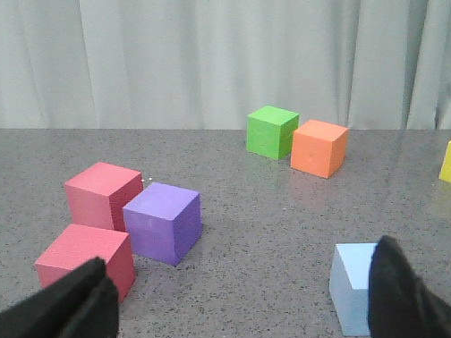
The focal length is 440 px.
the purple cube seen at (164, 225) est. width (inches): 3.6
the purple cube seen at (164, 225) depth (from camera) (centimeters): 44.5
